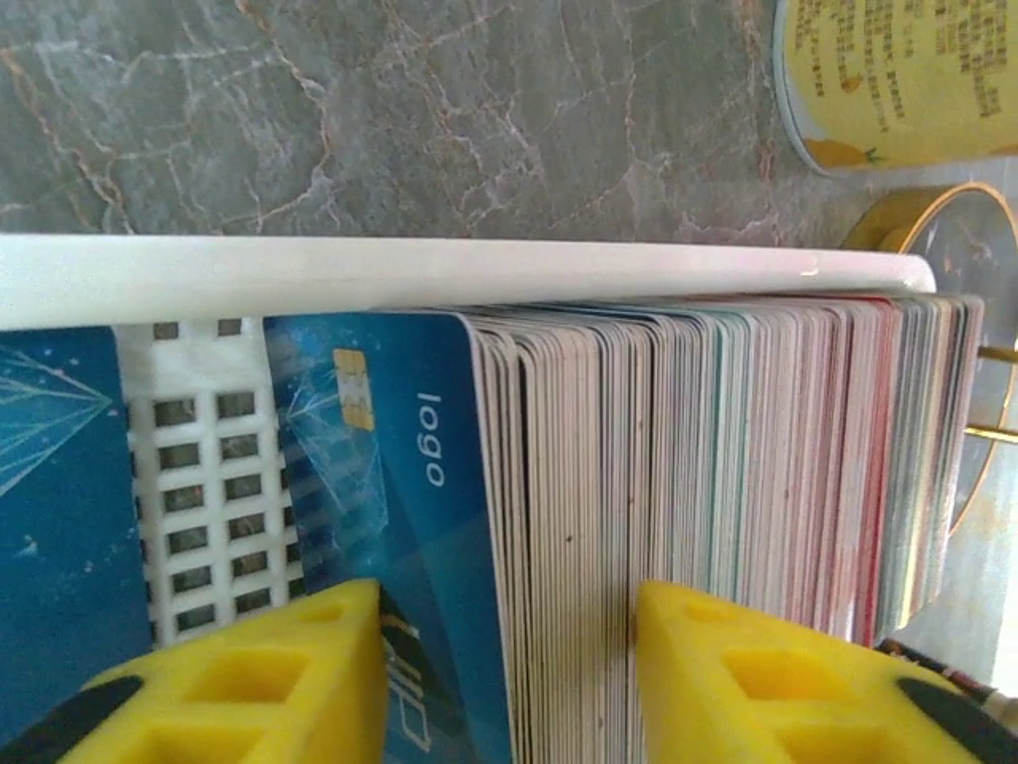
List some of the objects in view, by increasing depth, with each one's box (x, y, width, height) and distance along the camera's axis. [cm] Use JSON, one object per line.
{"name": "blue plastic card", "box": [266, 314, 245, 448], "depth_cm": 8.0}
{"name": "blue plastic card", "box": [0, 328, 151, 415], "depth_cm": 8.2}
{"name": "white plastic basket", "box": [115, 318, 189, 328], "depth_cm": 9.4}
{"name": "yellow tin can", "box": [775, 0, 243, 172], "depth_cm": 16.4}

